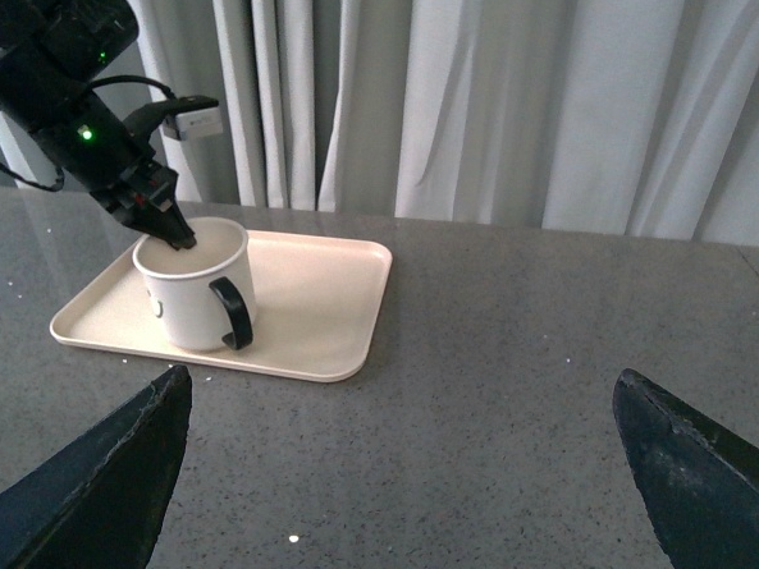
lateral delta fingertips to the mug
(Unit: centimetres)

13.5 to the left

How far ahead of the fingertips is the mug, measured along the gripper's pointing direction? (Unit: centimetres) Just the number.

26.1

